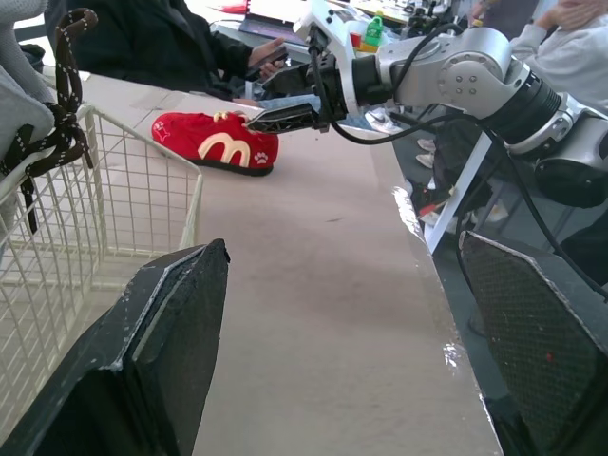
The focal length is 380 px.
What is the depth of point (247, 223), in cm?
39.5
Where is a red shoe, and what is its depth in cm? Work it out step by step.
Location: (214, 147)
Endpoints: (152, 125), (277, 151)
Size in the image = √((277 - 152)² + (151 - 125)²) = 128 px
True size ≈ 15.8 cm
Distance = focal length × true size / size in the image = 380 × 15.8 / 128 = 46.9 cm
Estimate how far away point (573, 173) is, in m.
0.316
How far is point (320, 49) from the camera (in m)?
0.336
